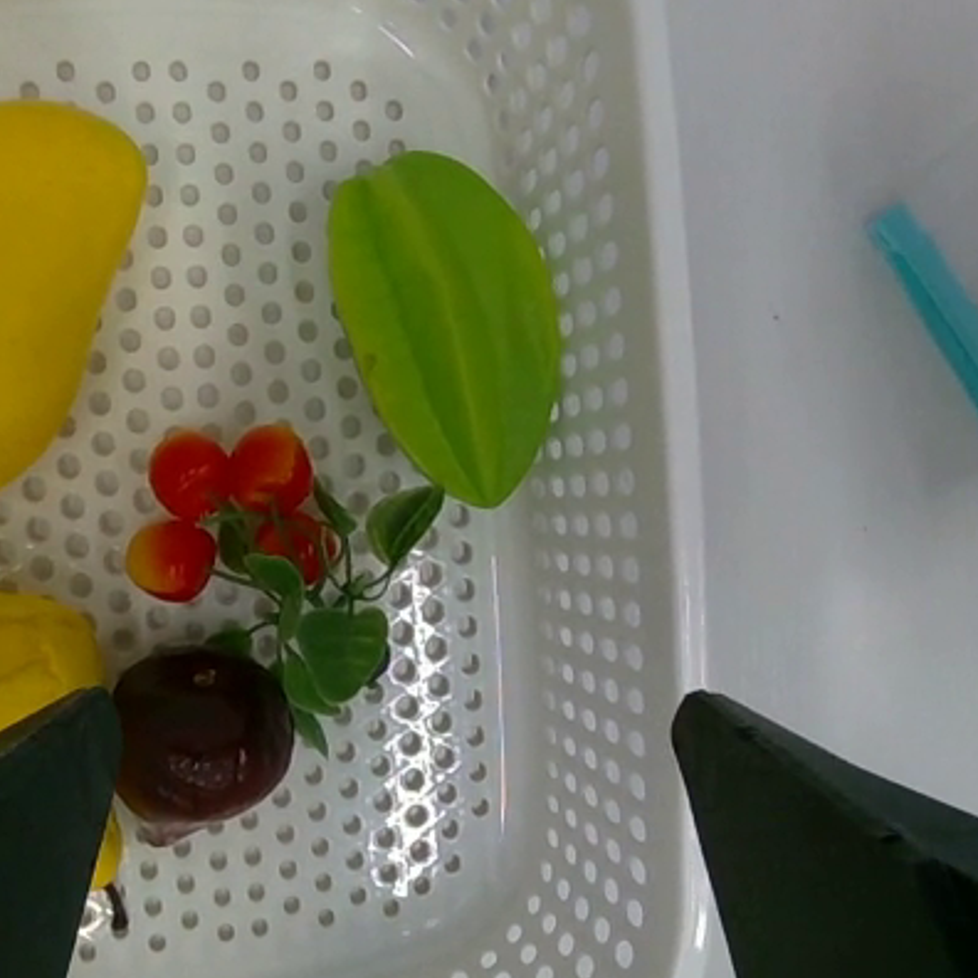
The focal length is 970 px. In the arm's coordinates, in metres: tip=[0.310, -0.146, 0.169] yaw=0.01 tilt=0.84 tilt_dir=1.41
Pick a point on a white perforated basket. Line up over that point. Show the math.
White perforated basket: at (421, 966)
Spot straight below the gripper: (332, 649)
Gap right in the picture ≈ 0.034 m
Gap up in the picture ≈ -0.108 m
Picture right, in the arm's axes = (cos(yaw), sin(yaw)) = (cos(0.01), sin(0.01)) = (1.000, 0.010)
Picture up, in the arm's axes = (-sin(yaw), cos(yaw)) = (-0.010, 1.000)
Move = gap right × picture right + gap up × picture up = 0.034 × (1.000, 0.010) + (-0.108) × (-0.010, 1.000) = (0.035, -0.108) m
Target = tip + move = (0.310, -0.146) + (0.035, -0.108) = (0.345, -0.254) m
Distance to move = √(0.035² + (-0.108)²) = 0.114 m
Lined up before the move (within 0.02 m)? 0.114 ≥ 0.02, so no
